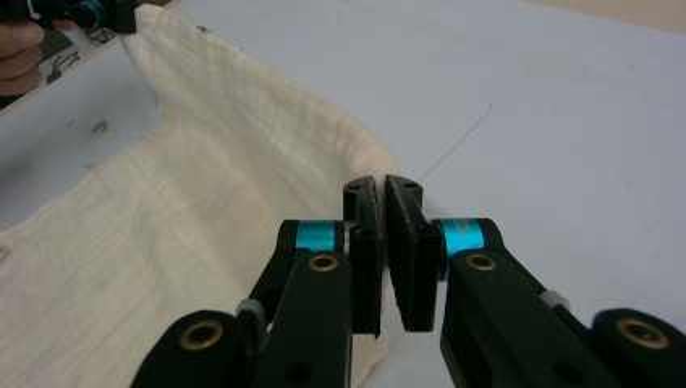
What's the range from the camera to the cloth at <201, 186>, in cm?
26.2 cm
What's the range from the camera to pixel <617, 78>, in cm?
21.5 cm
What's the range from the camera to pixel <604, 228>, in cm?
16.7 cm
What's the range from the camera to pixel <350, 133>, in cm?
16.6 cm
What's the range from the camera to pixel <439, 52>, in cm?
27.6 cm
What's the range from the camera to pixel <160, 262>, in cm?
23.1 cm
